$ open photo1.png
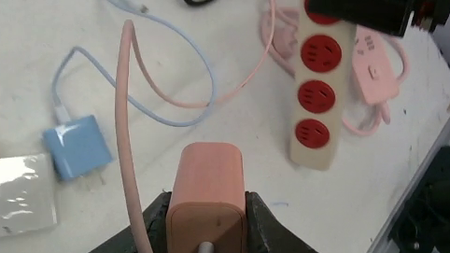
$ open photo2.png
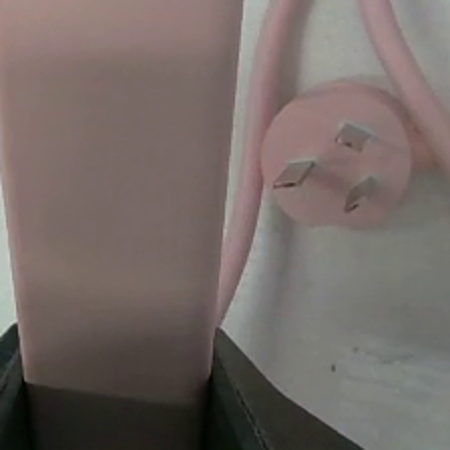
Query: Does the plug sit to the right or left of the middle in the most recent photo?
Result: Right.
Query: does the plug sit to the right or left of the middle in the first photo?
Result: Left.
